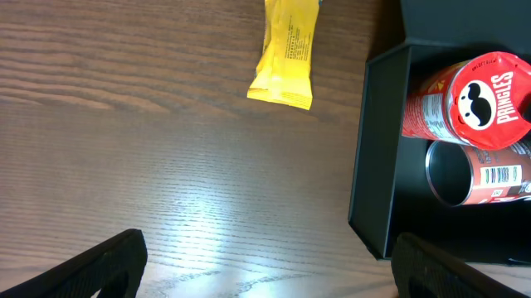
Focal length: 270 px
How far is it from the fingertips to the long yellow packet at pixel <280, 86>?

19.5 cm

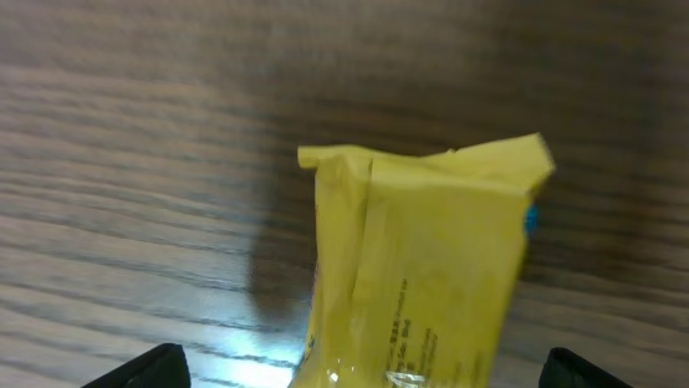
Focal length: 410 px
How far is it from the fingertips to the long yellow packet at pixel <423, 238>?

3.4 cm

